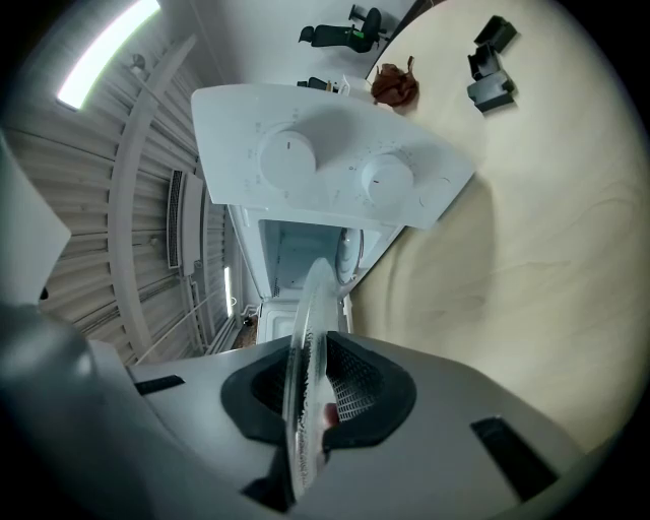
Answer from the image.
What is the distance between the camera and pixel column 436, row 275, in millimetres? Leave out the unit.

173

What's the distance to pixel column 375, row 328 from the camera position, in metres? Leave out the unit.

0.304

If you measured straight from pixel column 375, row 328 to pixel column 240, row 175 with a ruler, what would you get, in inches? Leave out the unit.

13.6

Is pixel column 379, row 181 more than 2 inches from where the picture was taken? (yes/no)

yes

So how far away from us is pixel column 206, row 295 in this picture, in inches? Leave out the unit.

107.1

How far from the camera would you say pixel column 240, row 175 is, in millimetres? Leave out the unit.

108

